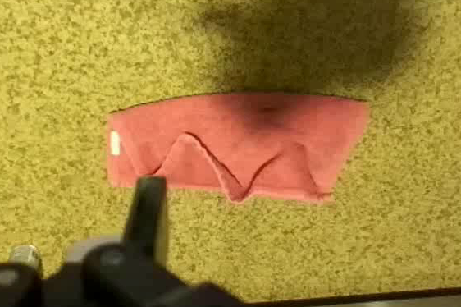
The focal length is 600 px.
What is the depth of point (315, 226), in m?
0.728
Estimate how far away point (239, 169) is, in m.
0.665
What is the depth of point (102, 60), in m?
0.591
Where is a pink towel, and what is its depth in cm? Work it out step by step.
Pixel: (238, 144)
Endpoints: (108, 147), (353, 147)
Size in pixels = 353 − 108 = 245 px
Actual size ≈ 26.1 cm
Depth = focal length × actual size ÷ size in pixels = 600 × 26.1 ÷ 245 = 63.9 cm
